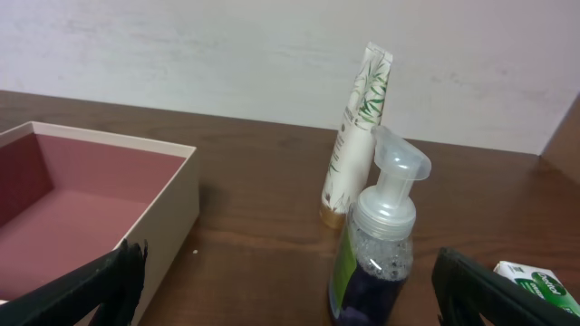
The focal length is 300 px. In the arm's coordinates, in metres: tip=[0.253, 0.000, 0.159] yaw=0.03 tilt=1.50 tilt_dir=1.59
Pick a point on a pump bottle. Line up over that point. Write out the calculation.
Pump bottle: at (376, 244)
Where the gripper would land: below the picture
Gap right in the picture: about 0.062 m
Gap up in the picture: about 0.076 m
Picture right, in the arm's axes = (cos(yaw), sin(yaw)) = (cos(0.03), sin(0.03)) = (1.000, 0.030)
Picture up, in the arm's axes = (-sin(yaw), cos(yaw)) = (-0.030, 1.000)
Move = gap right * picture right + gap up * picture up = 0.062 * (1.000, 0.030) + 0.076 * (-0.030, 1.000) = (0.060, 0.078) m
Goal = tip + move = (0.253, 0.000) + (0.060, 0.078) = (0.313, 0.078) m
Length of the move = sqrt(0.060^2 + 0.078^2) = 0.098 m
Lined up before the move (within 0.02 m)? 0.098 >= 0.02, so no
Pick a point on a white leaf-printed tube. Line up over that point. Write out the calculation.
White leaf-printed tube: at (357, 127)
Where the gripper would land: below the picture
Gap right in the picture: about 0.070 m
Gap up in the picture: about 0.206 m
Picture right, in the arm's axes = (cos(yaw), sin(yaw)) = (cos(0.03), sin(0.03)) = (1.000, 0.030)
Picture up, in the arm's axes = (-sin(yaw), cos(yaw)) = (-0.030, 1.000)
Move = gap right * picture right + gap up * picture up = 0.070 * (1.000, 0.030) + 0.206 * (-0.030, 1.000) = (0.064, 0.208) m
Goal = tip + move = (0.253, 0.000) + (0.064, 0.208) = (0.317, 0.208) m
Length of the move = sqrt(0.064^2 + 0.208^2) = 0.218 m
Lined up before the move (within 0.02 m)? 0.218 >= 0.02, so no
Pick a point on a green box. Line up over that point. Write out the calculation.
Green box: at (535, 281)
Where the gripper would land: below the picture
Gap right in the picture: about 0.249 m
Gap up in the picture: about 0.127 m
Picture right, in the arm's axes = (cos(yaw), sin(yaw)) = (cos(0.03), sin(0.03)) = (1.000, 0.030)
Picture up, in the arm's axes = (-sin(yaw), cos(yaw)) = (-0.030, 1.000)
Move = gap right * picture right + gap up * picture up = 0.249 * (1.000, 0.030) + 0.127 * (-0.030, 1.000) = (0.245, 0.134) m
Goal = tip + move = (0.253, 0.000) + (0.245, 0.134) = (0.498, 0.134) m
Length of the move = sqrt(0.245^2 + 0.134^2) = 0.279 m
Lined up before the move (within 0.02 m)? 0.279 >= 0.02, so no
